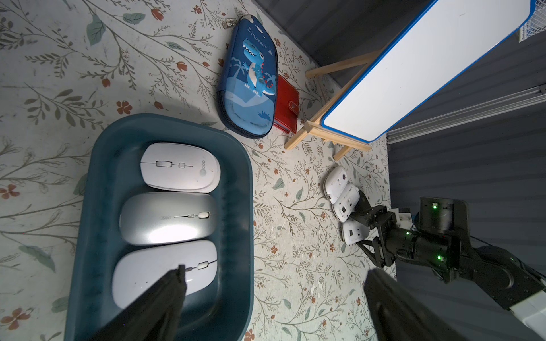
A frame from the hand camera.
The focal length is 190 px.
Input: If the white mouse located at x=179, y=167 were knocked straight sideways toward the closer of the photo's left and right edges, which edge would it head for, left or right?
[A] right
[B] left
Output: [B]
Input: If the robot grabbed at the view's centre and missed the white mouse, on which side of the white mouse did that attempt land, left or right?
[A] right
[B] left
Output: [A]
